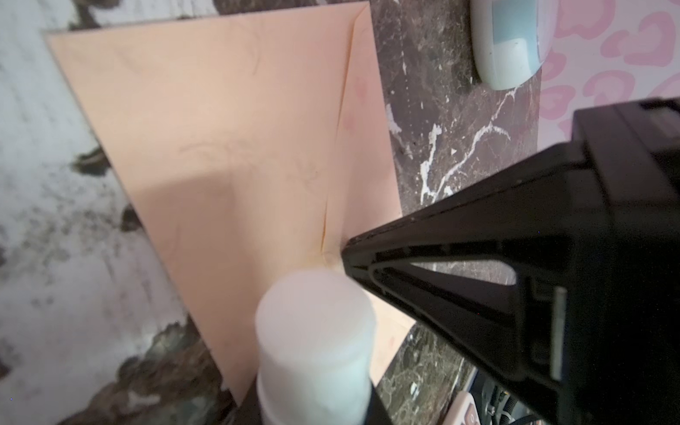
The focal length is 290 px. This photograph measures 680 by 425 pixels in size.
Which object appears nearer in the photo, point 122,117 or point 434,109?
point 122,117

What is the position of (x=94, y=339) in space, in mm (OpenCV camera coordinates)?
(-53, 26, 57)

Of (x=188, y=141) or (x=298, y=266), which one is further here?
(x=298, y=266)

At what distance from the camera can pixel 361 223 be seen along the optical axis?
0.13 meters

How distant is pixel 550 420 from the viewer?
0.09m

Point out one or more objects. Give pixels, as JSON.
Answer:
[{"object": "white glue stick", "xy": [313, 340]}]

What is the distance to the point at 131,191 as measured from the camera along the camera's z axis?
61 millimetres

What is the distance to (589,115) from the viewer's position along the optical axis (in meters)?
0.09

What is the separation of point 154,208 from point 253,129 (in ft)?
0.11

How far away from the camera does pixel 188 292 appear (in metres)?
0.07

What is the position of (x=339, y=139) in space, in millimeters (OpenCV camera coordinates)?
(-1, -26, 113)

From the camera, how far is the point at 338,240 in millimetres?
117

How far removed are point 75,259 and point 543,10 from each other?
0.28 meters

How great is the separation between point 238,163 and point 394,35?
107mm

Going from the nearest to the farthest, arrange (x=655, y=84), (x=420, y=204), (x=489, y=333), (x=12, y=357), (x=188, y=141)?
(x=12, y=357), (x=188, y=141), (x=489, y=333), (x=420, y=204), (x=655, y=84)

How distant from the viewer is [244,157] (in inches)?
3.23

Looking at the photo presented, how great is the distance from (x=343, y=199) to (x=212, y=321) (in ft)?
0.21

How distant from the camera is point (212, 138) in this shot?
0.245 ft
